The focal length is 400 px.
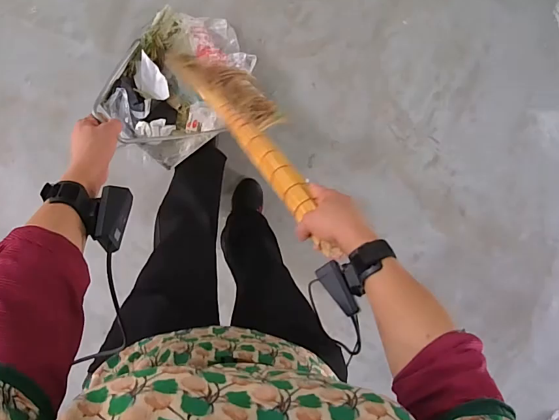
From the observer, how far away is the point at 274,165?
635mm

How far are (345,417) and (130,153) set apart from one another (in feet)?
2.75

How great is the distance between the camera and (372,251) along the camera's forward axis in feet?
1.40

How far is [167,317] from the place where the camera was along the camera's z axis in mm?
531

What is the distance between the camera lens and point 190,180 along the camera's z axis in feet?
2.98

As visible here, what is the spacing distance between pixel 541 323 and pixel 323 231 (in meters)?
1.58

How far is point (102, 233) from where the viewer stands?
1.267ft

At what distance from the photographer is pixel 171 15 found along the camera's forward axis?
918 mm

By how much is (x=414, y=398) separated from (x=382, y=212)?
960 millimetres

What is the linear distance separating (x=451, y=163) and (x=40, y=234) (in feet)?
3.98

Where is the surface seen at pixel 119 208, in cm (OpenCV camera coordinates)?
(-17.1, 0.0, 40.9)

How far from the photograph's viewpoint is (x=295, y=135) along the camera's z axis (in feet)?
3.74

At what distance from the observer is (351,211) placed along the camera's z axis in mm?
477

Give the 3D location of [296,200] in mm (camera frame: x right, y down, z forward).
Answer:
(24, -14, 574)

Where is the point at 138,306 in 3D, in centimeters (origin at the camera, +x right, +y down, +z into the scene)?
(-19.7, 13.9, 53.5)

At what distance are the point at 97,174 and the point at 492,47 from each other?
4.220 feet

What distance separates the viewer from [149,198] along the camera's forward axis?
1030mm
